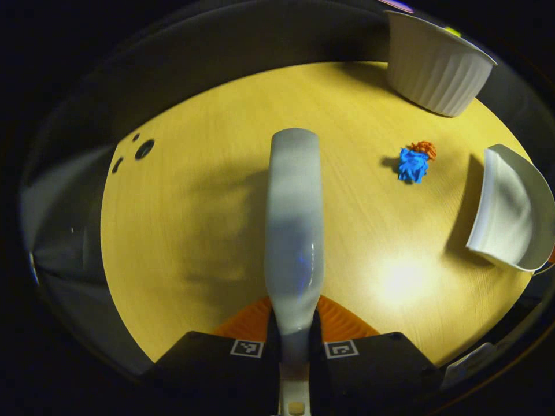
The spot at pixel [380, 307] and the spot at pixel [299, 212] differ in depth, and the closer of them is the spot at pixel [299, 212].
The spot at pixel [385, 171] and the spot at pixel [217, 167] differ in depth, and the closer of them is the spot at pixel [385, 171].
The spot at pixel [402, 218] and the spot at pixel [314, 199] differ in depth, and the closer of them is the spot at pixel [314, 199].
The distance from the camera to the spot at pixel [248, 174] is twenty centimetres.
